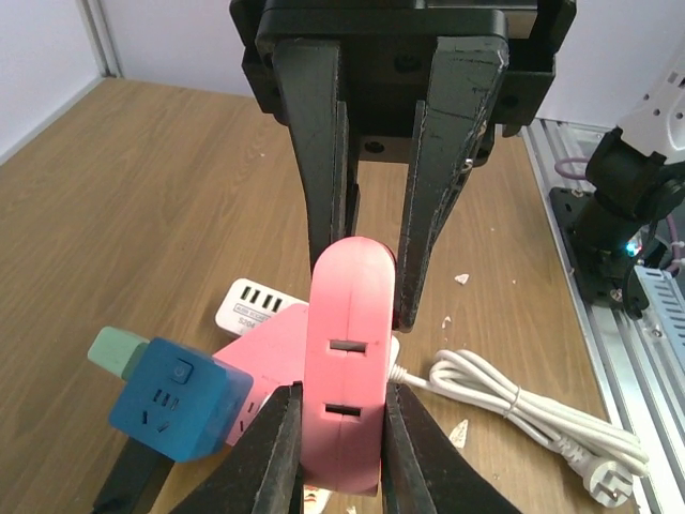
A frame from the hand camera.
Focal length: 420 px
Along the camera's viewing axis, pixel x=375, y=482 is 83 mm out.
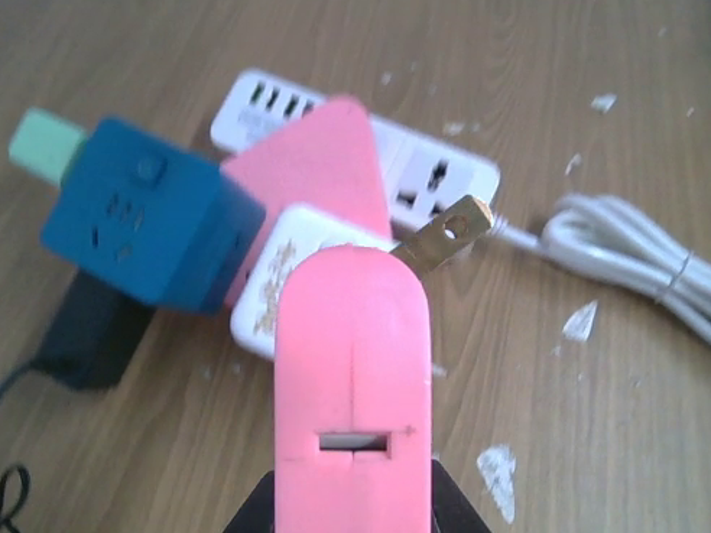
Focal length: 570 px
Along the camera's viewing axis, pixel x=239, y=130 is 319 mm out.
